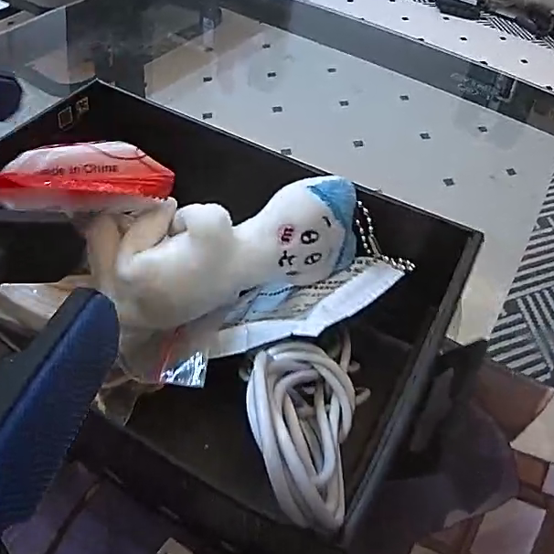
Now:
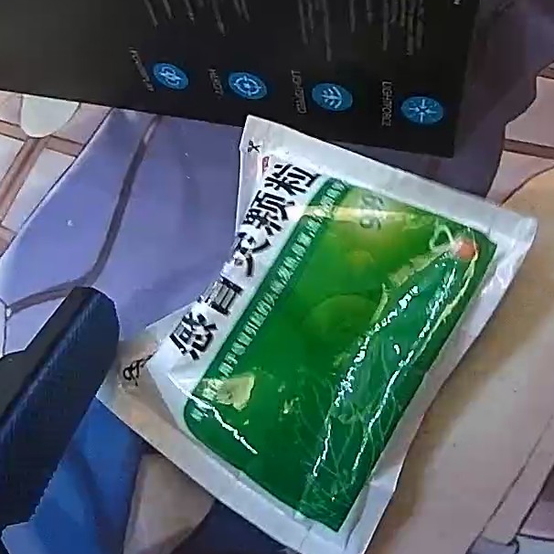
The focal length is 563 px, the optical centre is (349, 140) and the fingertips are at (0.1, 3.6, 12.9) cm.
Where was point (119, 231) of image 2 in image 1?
out of view
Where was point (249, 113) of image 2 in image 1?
[169, 535]
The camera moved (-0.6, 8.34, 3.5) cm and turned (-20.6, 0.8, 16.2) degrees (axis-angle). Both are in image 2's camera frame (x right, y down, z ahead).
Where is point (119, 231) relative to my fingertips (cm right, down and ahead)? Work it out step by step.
In image 1: out of view, so can't triangulate
Estimated depth ~ 13.4 cm
Right of the camera ~ -5.9 cm
Down from the camera ~ 2.3 cm
Offset = (right, down, depth) - fingertips = (-5.9, 2.3, 13.4) - (0.1, 3.6, 12.9) = (-6.0, -1.3, 0.5) cm
Between the fingers? no
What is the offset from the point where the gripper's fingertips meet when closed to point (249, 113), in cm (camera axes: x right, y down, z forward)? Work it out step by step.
In image 1: (169, 535)
Lens distortion: too large to triangulate
Estimated depth ~ 14.5 cm
Right of the camera = (x - centre x) * depth / focal length = (249 - 349) * 14.5 / 563 = -2.6 cm
Down from the camera = (y - centre y) * depth / focal length = (113 - 140) * 14.5 / 563 = -0.7 cm
Offset = (right, down, depth) - fingertips = (-2.6, -0.7, 14.5) - (0.1, 3.6, 12.9) = (-2.7, -4.3, 1.6) cm
Between the fingers? no
